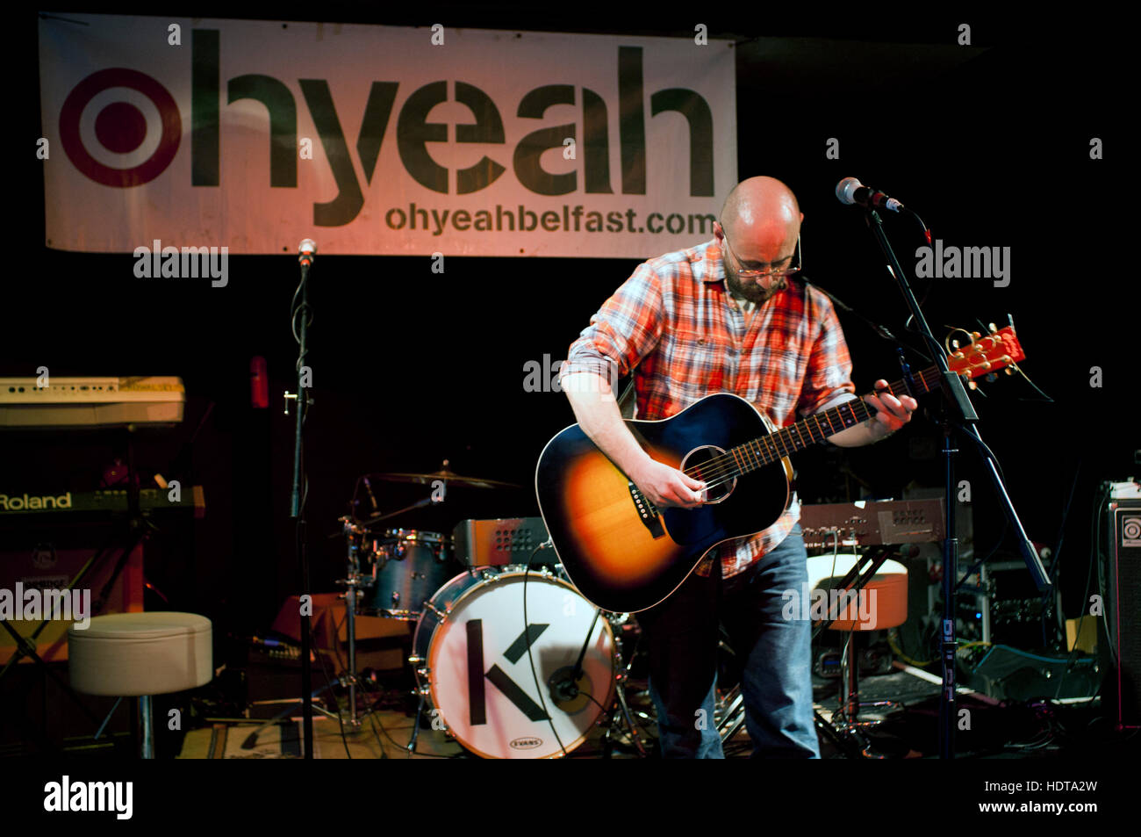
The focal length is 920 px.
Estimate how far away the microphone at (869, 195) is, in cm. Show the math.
Edges: (835, 193), (903, 204)
True size across the line of sight ≈ 19.5 cm
Size in pixels = √((903 − 835)² + (204 − 193)²) = 69 px
Distance from the camera = focal length × true size / size in pixels = 920 × 19.5 / 69 = 260.0 cm
